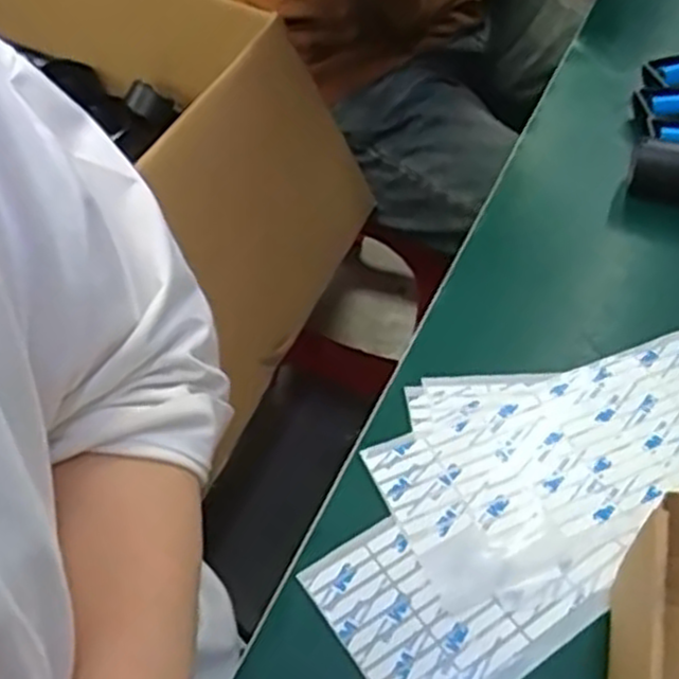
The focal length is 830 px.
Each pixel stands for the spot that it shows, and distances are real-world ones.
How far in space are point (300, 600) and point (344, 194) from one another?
524 mm

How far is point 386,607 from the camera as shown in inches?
14.51

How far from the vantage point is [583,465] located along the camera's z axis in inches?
16.48

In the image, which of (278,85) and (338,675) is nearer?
(338,675)

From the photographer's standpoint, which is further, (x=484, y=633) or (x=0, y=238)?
(x=484, y=633)

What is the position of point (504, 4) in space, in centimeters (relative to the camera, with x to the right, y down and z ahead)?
(21.5, -43.3, 106.9)

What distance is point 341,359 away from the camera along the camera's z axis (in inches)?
50.25

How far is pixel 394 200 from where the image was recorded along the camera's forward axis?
0.924 m

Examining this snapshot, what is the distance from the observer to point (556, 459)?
16.52 inches

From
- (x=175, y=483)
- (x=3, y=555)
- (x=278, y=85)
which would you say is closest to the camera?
(x=3, y=555)

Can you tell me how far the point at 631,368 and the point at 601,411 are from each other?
0.039 metres

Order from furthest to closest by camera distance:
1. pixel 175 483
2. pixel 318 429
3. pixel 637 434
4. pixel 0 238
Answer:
pixel 318 429
pixel 637 434
pixel 175 483
pixel 0 238

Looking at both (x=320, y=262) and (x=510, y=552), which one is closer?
(x=510, y=552)

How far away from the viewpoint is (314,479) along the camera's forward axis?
1305mm

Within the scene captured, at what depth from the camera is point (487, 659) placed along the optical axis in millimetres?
356

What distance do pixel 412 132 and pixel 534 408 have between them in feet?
1.695

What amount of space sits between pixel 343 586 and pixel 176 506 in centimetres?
8.8

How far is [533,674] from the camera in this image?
0.354 metres

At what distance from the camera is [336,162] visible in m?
0.829

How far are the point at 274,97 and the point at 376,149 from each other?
133mm

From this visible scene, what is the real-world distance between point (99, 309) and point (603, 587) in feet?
0.837

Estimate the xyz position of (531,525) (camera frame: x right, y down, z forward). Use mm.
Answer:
(93, 90, 395)

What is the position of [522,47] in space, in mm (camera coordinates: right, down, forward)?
(242, -385, 1085)
